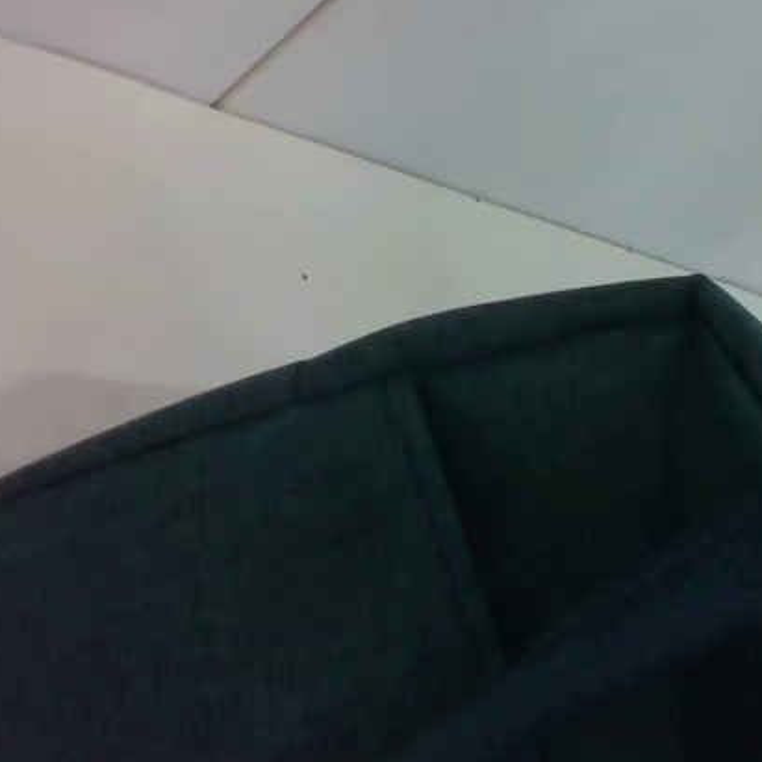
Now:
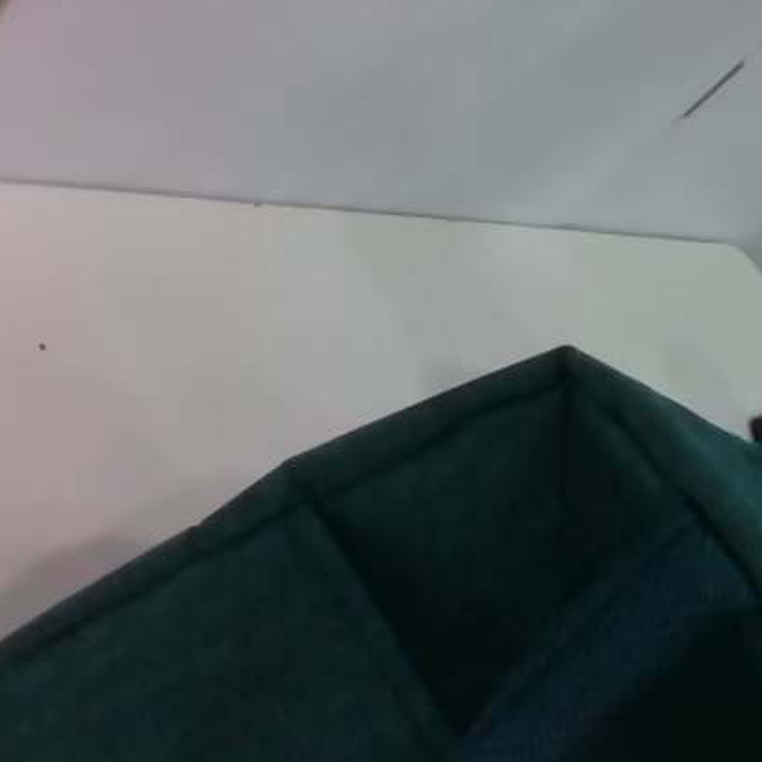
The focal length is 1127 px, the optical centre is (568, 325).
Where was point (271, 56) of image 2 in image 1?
[532, 70]
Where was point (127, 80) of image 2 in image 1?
[414, 67]
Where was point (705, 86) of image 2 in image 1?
out of view
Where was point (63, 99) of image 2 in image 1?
[361, 72]
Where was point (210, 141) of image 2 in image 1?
[458, 134]
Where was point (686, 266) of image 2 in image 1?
out of view
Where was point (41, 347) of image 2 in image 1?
[304, 277]
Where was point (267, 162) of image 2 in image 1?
[496, 162]
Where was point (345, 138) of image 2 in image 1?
[565, 154]
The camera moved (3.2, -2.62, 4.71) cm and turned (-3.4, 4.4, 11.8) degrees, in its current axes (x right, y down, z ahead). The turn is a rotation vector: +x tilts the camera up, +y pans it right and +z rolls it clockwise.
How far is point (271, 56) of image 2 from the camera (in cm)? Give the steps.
In image 1: (532, 70)
Lens distortion: small
Corrected for the turn = (532, 70) rotated by (3.4, -4.4, -11.8) degrees = (385, 19)
Shift in x = 385 - 271 = 114 px
Pixels from centre = 385 - 568 = -183 px
Depth = (focal length * move right - pixels from centre * move ahead) / shift = (1127 * 3.2 - (-183) * 4.71) / 114 = (3606.4 - (-861.93)) / 114 = 4468.33 / 114 = 39.2 cm
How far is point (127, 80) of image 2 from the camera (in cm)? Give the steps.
In image 1: (414, 67)
Lens distortion: small
Corrected for the turn = (414, 67) rotated by (3.4, -4.4, -11.8) degrees = (264, 39)
Shift in x = 264 - 127 = 137 px
Pixels from centre = 264 - 568 = -304 px
Depth = (focal length * move right - pixels from centre * move ahead) / shift = (1127 * 3.2 - (-304) * 4.71) / 137 = (3606.4 - (-1431.84)) / 137 = 5038.24 / 137 = 36.8 cm
